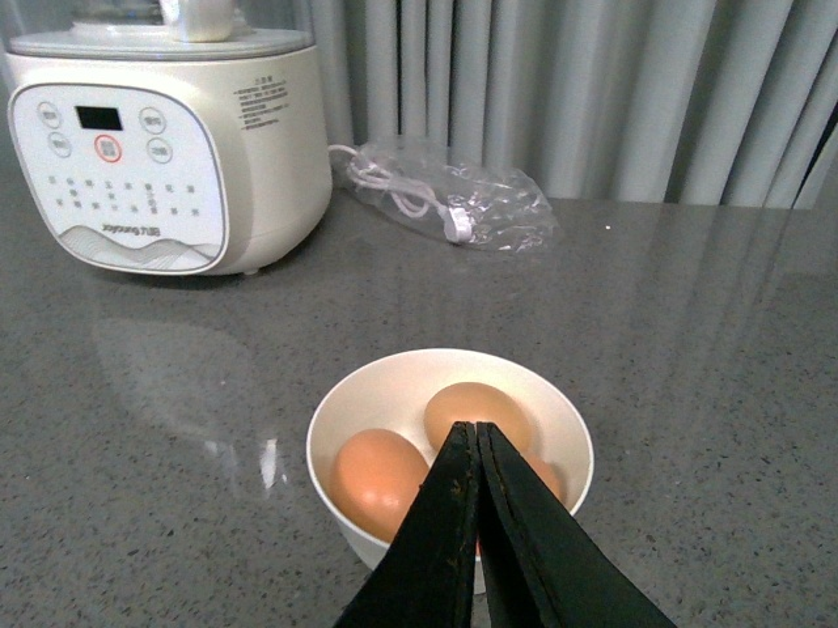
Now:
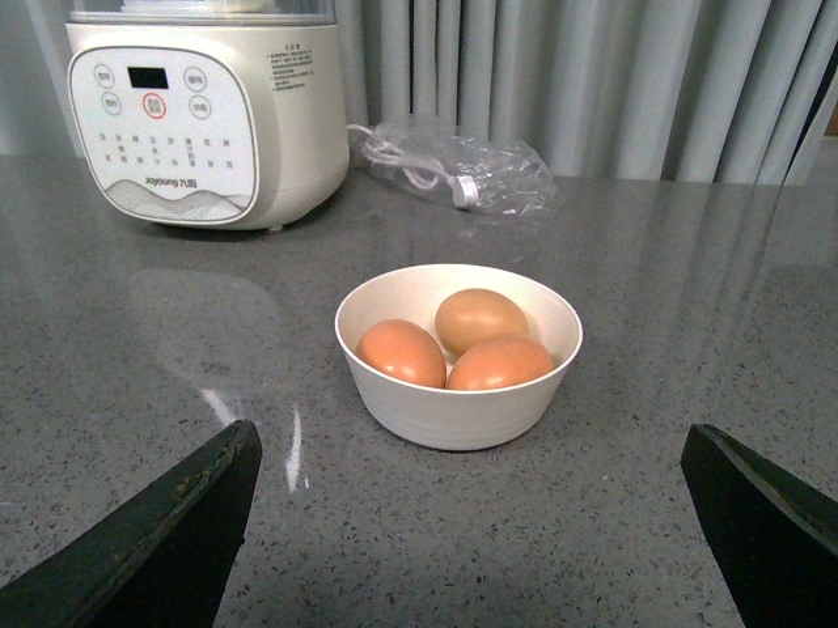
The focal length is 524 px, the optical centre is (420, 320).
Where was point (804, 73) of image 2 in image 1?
[819, 93]
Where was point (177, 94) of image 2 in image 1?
[133, 137]
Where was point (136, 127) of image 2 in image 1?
[89, 171]
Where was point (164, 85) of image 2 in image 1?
[118, 126]
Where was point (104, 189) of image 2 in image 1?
[57, 234]
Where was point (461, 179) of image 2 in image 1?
[453, 213]
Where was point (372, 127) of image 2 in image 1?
[357, 147]
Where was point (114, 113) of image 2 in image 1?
[63, 155]
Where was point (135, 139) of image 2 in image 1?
[89, 183]
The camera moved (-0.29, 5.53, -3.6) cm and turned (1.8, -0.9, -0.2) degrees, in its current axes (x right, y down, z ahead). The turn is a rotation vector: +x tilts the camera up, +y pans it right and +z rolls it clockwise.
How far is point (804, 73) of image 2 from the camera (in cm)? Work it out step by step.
In image 1: (819, 93)
Lens distortion: small
Without the rotation = (819, 93) rotated by (-1.8, 0.9, 0.2) degrees = (828, 111)
Parallax in y = 111 − 73 = 38 px
Pixels from centre = 111 − 320 = -209 px
Depth = (focal length × move down − pixels from centre × move ahead) ÷ parallax = (524 × 5.53 − (-209) × (-3.6)) ÷ 38 = (2897.72 − 752.4) ÷ 38 = 2145.32 ÷ 38 = 56.5 cm
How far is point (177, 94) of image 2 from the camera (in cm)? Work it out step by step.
In image 1: (133, 137)
Lens distortion: small
Without the rotation = (133, 137) rotated by (-1.8, 0.9, 0.2) degrees = (147, 156)
Parallax in y = 156 − 94 = 62 px
Pixels from centre = 156 − 320 = -164 px
Depth = (focal length × move down − pixels from centre × move ahead) ÷ parallax = (524 × 5.53 − (-164) × (-3.6)) ÷ 62 = (2897.72 − 590.4) ÷ 62 = 2307.32 ÷ 62 = 37.2 cm
